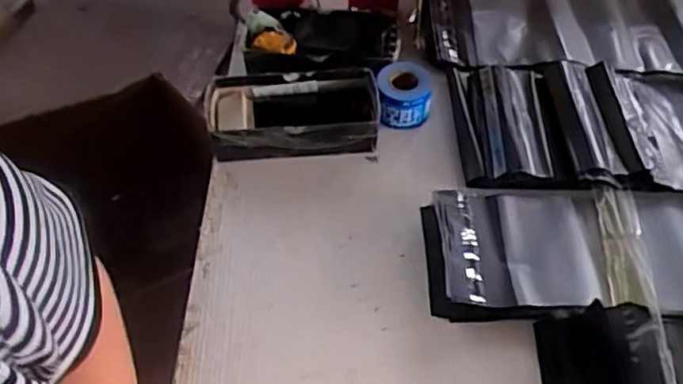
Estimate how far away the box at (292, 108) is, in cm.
85.0
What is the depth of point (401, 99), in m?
0.84
